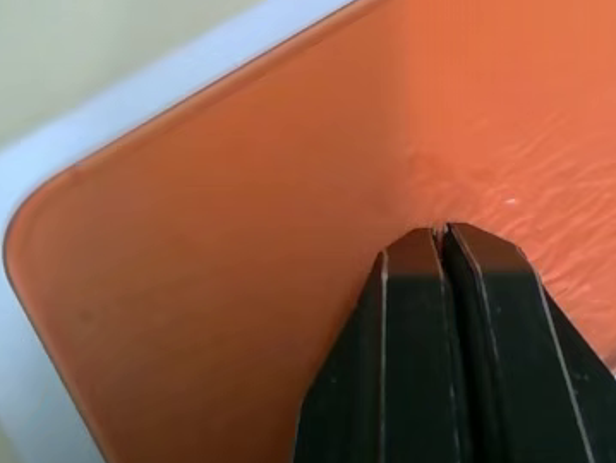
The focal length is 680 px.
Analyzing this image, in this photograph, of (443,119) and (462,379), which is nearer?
(462,379)

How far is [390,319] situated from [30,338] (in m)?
0.055

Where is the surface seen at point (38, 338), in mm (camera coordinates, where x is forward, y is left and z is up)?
(98, 36, -14)

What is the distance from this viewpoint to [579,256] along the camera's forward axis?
96mm

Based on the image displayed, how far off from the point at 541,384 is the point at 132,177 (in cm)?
6.9

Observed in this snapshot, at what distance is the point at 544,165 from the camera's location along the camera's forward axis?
0.336ft

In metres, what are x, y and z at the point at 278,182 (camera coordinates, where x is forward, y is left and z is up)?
(0.105, 0.004, 0.008)

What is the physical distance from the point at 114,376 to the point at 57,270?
0.018 metres

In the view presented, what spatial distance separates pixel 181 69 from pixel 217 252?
0.034 meters

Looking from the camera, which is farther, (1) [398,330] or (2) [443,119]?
(2) [443,119]

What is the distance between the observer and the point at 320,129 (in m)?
0.108

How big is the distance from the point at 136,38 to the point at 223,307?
58 millimetres

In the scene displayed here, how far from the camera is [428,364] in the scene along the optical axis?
0.210 ft

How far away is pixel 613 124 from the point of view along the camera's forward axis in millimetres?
103

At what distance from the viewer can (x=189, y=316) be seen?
9.7 cm

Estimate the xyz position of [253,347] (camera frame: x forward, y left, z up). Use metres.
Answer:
(0.095, 0.007, -0.016)

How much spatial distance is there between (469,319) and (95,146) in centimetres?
6.7

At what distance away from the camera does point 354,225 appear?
102 millimetres

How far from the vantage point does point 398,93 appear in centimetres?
10.9

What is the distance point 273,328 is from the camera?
9.6 cm

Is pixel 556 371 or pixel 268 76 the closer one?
pixel 556 371
